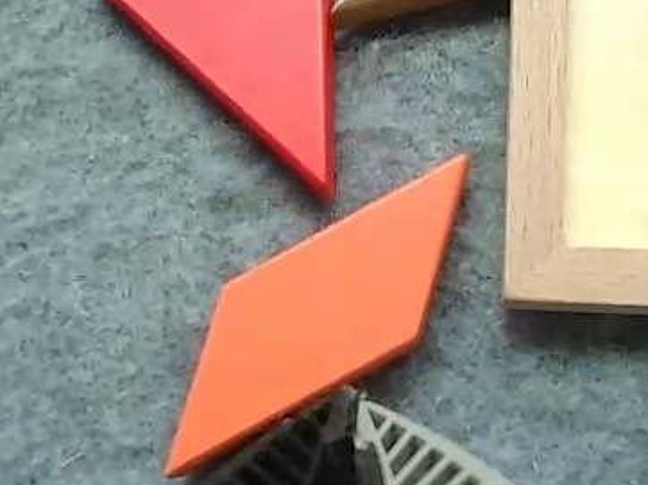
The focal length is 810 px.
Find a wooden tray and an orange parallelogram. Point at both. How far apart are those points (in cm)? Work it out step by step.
Wooden tray: at (541, 101), depth ≈ 14.3 cm
Orange parallelogram: at (321, 314), depth ≈ 13.8 cm
Difference across the image ≈ 5.4 cm
Depth difference = 14.3 - 13.8 = 0.5 cm
Straight-line distance = √(difference across the image² + depth difference²) = √(5.4² + 0.5²) = 5.4 cm
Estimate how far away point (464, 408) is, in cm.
14.1
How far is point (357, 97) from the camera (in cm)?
15.5
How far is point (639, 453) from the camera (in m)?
0.14
